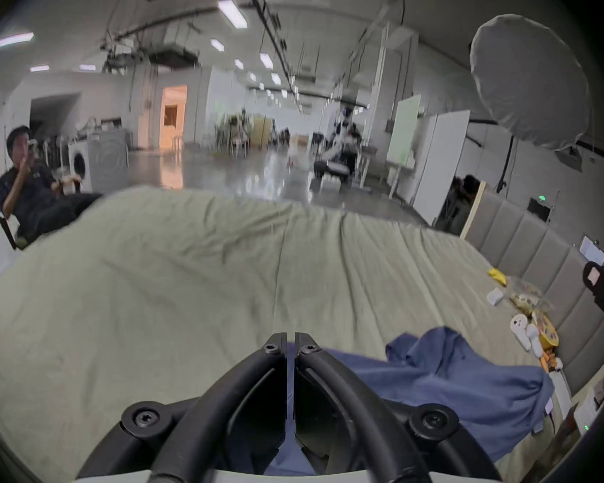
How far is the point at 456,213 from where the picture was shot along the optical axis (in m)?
3.087

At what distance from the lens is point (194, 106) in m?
4.881

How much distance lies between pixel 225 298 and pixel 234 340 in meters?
0.096

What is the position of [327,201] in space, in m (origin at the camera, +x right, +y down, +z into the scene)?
(0.346, -0.542, 2.755)

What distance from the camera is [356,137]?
3.709 metres

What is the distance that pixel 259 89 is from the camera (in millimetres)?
5589

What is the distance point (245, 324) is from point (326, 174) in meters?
3.527

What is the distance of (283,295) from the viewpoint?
0.404 m

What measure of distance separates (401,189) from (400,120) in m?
1.451

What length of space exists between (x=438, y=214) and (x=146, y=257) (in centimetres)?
299.1

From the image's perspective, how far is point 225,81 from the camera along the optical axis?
16.723ft

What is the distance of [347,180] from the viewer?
3.872 meters

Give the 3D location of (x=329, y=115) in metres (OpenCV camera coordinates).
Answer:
(0.943, -4.085, 5.851)

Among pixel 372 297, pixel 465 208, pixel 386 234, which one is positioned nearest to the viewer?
pixel 372 297

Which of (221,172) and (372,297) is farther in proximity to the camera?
(221,172)

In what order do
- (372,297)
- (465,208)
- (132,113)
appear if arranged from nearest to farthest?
(372,297)
(465,208)
(132,113)

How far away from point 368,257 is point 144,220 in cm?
73.4

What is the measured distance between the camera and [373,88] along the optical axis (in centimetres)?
453.0

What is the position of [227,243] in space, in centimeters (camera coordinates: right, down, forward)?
(-19.9, 0.6, 52.6)

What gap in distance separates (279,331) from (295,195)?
8.561 ft

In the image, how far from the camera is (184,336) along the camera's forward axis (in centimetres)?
26.6

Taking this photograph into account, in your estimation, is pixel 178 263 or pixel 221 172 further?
pixel 221 172

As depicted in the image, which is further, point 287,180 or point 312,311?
point 287,180
